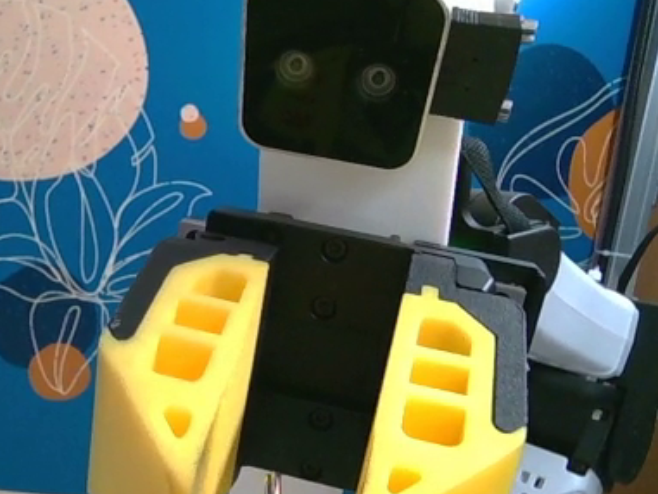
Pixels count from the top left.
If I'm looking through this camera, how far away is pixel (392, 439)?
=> 0.111 m
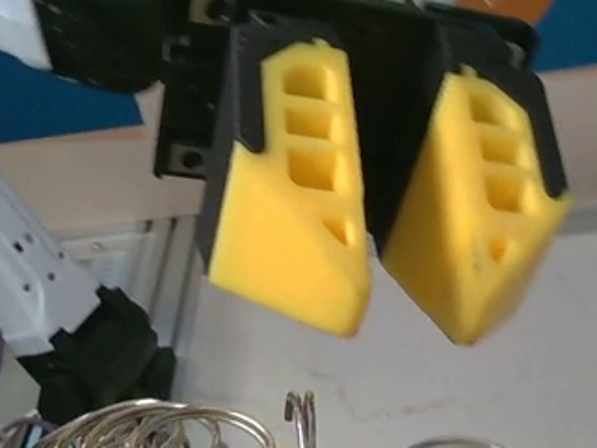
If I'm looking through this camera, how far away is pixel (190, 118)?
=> 0.205 m
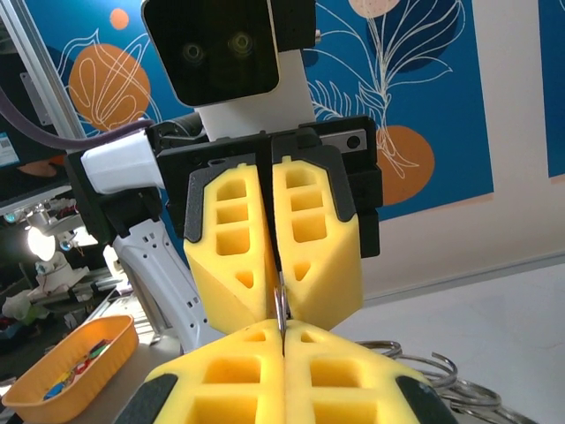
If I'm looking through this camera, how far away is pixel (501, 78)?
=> 0.638 m
